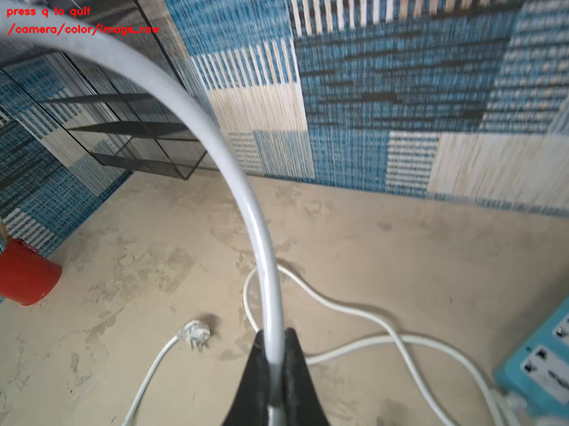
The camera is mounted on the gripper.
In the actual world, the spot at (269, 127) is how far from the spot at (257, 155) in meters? Roughly 0.087 metres.
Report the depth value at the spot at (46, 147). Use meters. Roughly 0.603 metres.
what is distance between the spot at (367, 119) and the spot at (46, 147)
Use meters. Roughly 0.789 metres.
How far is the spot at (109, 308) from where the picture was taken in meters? Roughly 0.440 metres.
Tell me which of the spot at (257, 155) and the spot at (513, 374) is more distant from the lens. The spot at (257, 155).
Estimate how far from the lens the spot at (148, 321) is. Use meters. Roughly 0.404 metres.
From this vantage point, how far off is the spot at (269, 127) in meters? Roughly 0.489 metres.
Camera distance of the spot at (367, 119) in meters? Roughly 0.390 metres.
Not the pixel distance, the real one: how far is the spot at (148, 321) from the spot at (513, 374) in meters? Roughly 0.482 metres.
